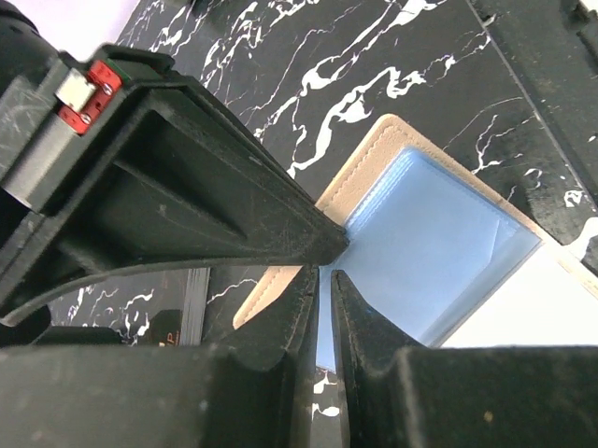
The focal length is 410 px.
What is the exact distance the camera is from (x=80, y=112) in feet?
0.36

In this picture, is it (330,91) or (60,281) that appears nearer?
(60,281)

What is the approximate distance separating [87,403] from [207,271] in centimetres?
29.5

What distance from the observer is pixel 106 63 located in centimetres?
10.9

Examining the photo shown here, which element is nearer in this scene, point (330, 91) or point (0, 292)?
point (0, 292)

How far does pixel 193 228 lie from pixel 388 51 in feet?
0.51

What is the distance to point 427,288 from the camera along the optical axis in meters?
0.17

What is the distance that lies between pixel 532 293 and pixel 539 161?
54 mm

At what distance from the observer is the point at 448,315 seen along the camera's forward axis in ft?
0.55

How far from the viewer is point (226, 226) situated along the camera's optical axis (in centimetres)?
14.2

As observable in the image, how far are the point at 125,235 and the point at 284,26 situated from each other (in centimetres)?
22.2

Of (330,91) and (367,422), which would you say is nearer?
(367,422)

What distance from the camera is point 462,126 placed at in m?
0.18

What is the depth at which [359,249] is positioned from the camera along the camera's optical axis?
163 millimetres

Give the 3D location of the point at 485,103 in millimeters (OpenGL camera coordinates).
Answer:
(85, 55, -178)

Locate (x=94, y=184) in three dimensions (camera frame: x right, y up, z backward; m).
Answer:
(-0.061, 0.012, -0.125)

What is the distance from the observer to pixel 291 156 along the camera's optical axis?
0.27 metres
